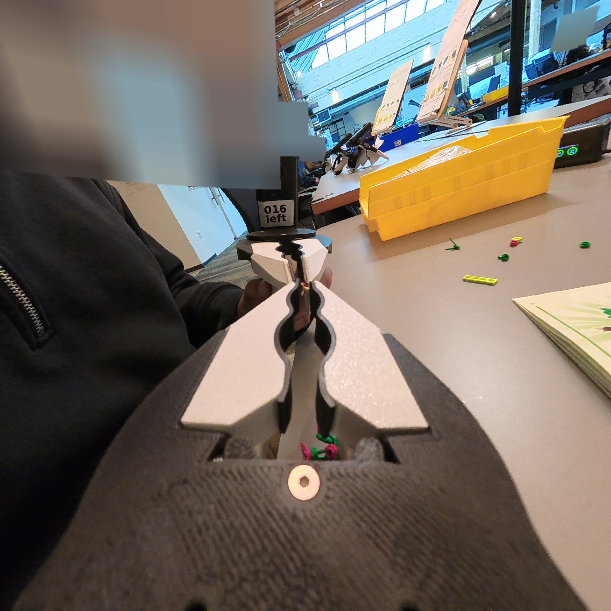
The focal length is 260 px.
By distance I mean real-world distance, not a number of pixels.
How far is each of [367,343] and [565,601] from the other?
6.2cm

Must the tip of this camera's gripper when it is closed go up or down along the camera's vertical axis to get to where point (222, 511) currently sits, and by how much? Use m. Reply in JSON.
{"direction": "down", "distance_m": 0.051}

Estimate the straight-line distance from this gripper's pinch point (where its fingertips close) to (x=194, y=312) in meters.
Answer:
0.27

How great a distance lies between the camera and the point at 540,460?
0.445ft

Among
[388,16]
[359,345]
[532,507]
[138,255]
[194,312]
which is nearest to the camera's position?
[359,345]

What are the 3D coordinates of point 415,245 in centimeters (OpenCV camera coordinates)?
(18.0, -9.8, 42.1)

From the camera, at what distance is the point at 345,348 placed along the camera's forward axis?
0.09 metres

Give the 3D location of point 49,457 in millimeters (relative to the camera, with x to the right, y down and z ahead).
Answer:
(-157, 93, 157)

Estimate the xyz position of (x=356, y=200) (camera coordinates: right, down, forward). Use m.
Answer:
(0.146, -0.300, 0.732)

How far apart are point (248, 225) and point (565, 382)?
1.11m

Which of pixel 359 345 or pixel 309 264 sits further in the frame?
pixel 309 264

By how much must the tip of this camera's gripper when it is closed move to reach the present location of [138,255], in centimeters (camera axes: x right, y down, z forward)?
(-18.6, -4.1, 13.4)

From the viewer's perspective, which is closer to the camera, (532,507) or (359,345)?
(359,345)

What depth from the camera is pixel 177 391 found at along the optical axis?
72mm

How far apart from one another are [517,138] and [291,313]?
1.579 feet

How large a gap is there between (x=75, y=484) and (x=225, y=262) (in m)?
4.09

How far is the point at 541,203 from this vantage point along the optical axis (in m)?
0.39

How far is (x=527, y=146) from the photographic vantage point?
14.87 inches

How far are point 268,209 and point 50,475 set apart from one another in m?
0.27

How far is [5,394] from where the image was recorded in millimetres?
151

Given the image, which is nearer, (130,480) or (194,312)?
(130,480)

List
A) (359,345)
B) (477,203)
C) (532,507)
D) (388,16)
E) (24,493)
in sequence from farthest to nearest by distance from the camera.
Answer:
(388,16)
(477,203)
(24,493)
(532,507)
(359,345)

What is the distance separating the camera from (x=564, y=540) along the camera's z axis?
11.0 centimetres

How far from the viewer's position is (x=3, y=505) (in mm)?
137

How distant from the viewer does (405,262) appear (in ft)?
1.25

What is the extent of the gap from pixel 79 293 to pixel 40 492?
0.469 feet

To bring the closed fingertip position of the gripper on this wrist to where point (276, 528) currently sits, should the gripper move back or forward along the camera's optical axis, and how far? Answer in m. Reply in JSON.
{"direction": "back", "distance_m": 0.109}
